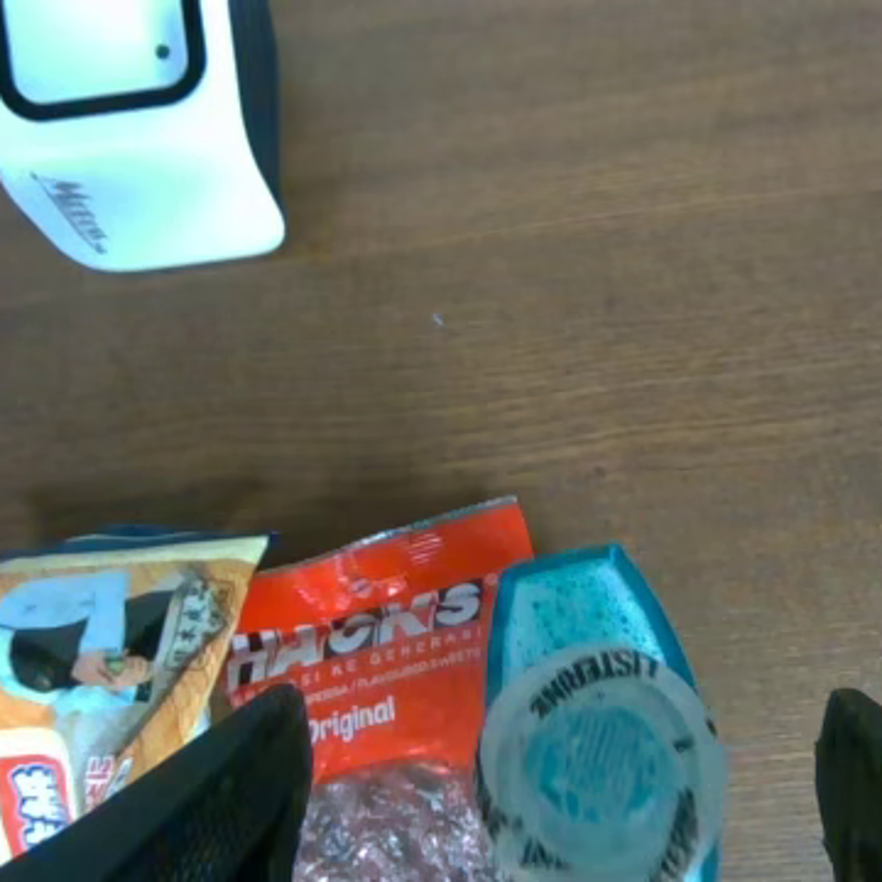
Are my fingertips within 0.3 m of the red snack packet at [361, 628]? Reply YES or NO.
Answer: YES
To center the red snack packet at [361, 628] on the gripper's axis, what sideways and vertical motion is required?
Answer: 0.063 m left, 0.087 m down
